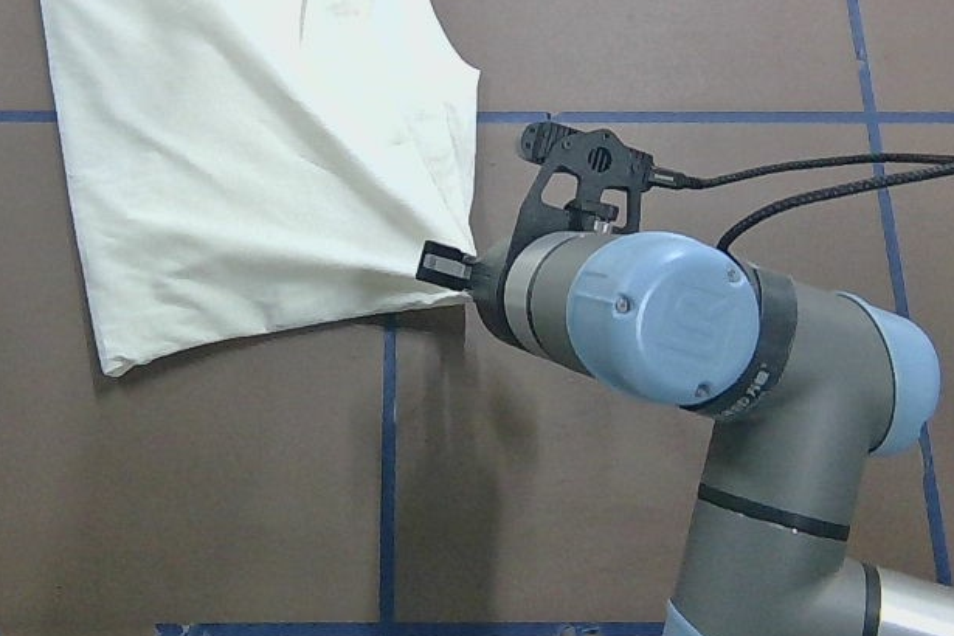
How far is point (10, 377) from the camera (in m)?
0.82
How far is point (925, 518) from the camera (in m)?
0.79
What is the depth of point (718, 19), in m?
0.94
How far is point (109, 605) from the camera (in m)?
0.76
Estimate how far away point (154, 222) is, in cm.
83.2
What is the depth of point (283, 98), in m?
0.88
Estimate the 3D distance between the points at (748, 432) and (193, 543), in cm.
42.1
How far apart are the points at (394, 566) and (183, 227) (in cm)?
29.7
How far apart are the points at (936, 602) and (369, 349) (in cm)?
43.0
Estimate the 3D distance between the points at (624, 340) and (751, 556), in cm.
13.3
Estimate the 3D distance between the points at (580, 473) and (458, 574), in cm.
11.5
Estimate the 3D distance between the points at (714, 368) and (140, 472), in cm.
46.9
